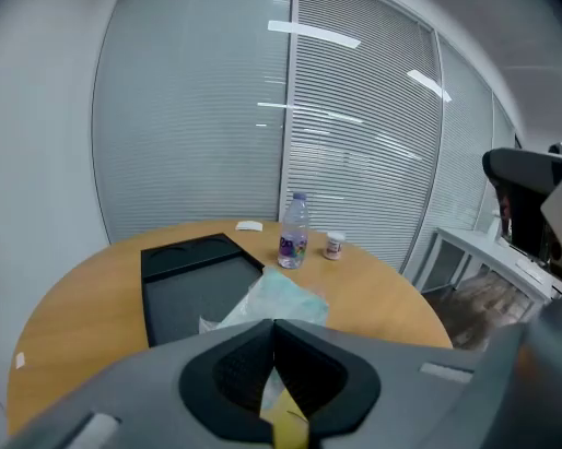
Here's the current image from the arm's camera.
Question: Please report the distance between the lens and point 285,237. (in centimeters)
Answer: 41.1

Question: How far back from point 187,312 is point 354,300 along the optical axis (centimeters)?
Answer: 13.2

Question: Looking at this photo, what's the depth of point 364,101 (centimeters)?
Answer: 76.1

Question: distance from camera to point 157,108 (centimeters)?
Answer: 60.3

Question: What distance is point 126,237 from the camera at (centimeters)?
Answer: 76.6

